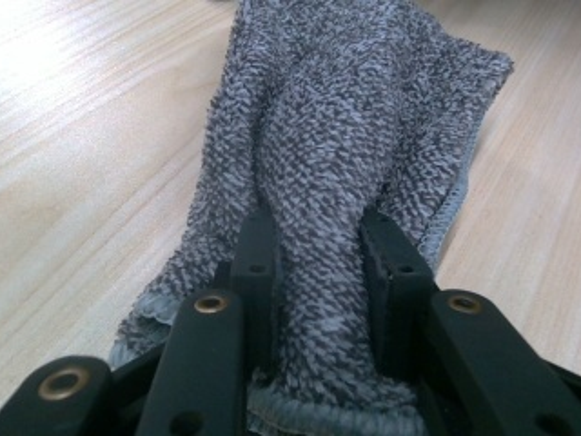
the cloth at column 347, row 109 z distance from camera ... 11 cm.
the surface at column 137, row 233 to the cloth at column 347, row 109 straight line ... 7 cm.
the surface at column 211, row 215 or the surface at column 231, row 391 nearer camera ... The surface at column 231, row 391.
larger camera distance the surface at column 88, row 84 or the surface at column 0, row 240 ... The surface at column 88, row 84.
closest between the surface at column 287, row 311 and the surface at column 574, row 247 ... The surface at column 287, row 311.
